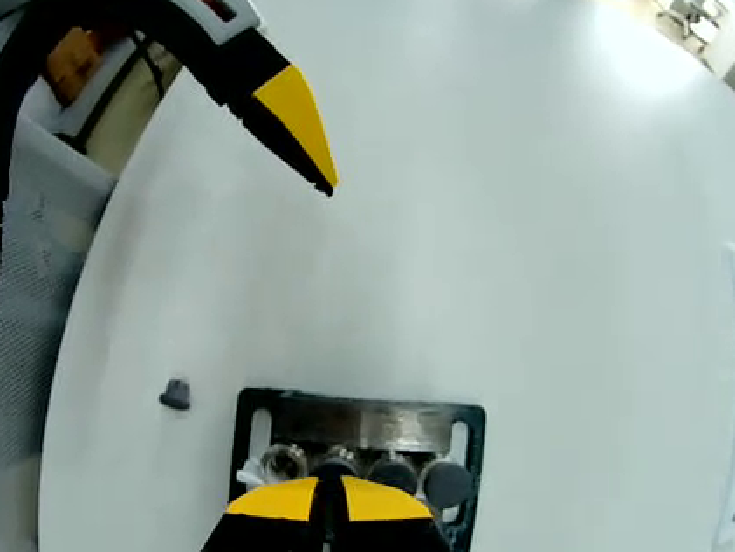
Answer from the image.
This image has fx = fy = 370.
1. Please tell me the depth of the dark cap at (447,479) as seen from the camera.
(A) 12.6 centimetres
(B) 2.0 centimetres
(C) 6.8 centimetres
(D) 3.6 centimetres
A
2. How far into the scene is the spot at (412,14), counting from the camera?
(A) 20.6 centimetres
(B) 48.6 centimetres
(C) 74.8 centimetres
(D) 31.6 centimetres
D
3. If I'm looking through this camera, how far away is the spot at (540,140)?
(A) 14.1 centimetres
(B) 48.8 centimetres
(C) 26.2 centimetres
C
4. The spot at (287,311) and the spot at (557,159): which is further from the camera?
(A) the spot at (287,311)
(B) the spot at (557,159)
B
